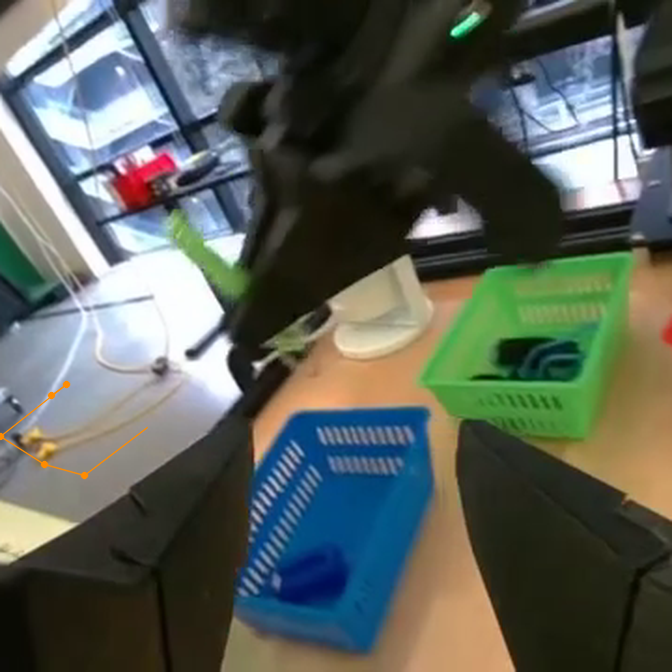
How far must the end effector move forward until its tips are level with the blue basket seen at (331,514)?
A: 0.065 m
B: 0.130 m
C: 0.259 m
C: 0.259 m
